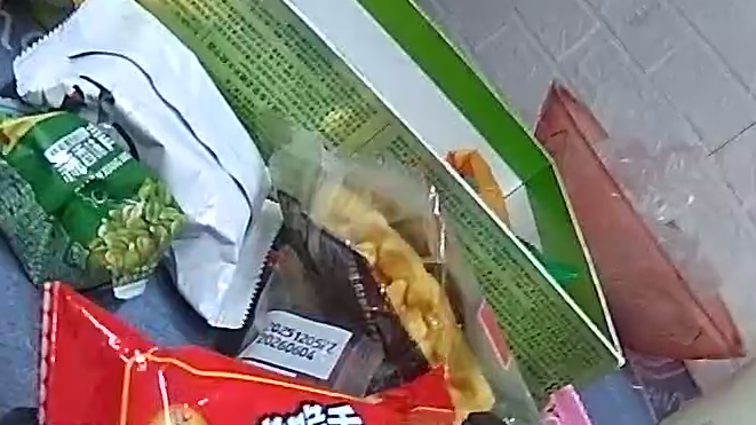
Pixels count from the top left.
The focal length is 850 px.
Right or left: which way would the green packet located at <77, 198> need to move to be horizontally centred in the frame? Return JSON. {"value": "right"}
Measured from the camera's view, what's the offset of the white packet located at <157, 107> from the green packet located at <77, 198> in left/right, up/down and forward/back? In cm, please. Round it. Positive means right and down and forward. Return JSON. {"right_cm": 2, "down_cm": -3, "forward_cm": 3}
Based on the image, is the green packet located at <77, 198> less than 2 cm across? Return JSON. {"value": false}
